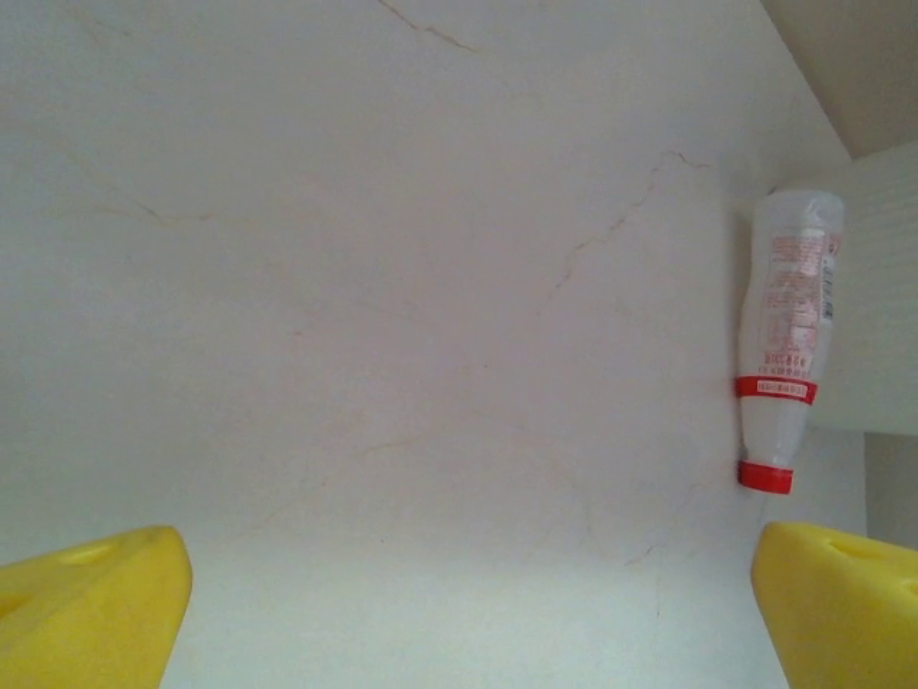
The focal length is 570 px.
Q: What is the real-world size of the white-labelled bottle @ (789, 309) at its longest (centimetres)?
A: About 20.1 cm
Q: How far away from the viewer does the white-labelled bottle @ (789, 309) sit (centimetres)?
A: About 36.1 cm
